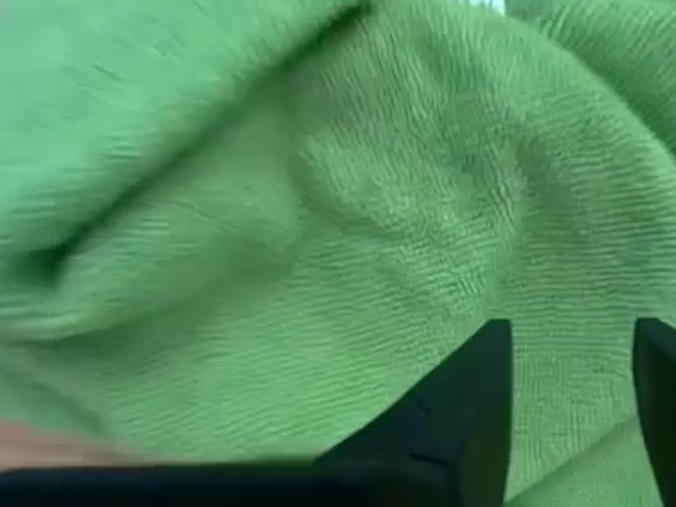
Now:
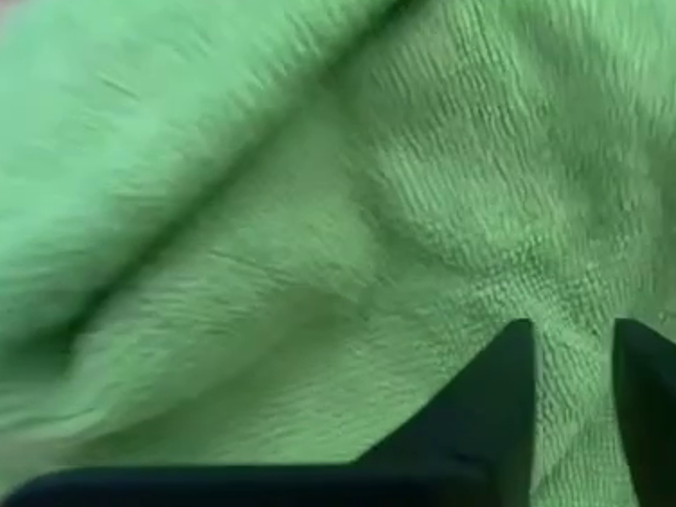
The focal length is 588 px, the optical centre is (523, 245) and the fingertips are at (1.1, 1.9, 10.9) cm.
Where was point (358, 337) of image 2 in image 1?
[283, 281]
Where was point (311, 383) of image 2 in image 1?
[242, 316]
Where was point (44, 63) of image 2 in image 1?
[37, 46]
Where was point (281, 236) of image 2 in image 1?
[227, 194]
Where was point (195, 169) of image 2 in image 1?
[169, 140]
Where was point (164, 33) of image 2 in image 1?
[145, 33]
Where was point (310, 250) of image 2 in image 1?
[248, 208]
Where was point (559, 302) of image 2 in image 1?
[446, 264]
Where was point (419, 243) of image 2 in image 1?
[337, 211]
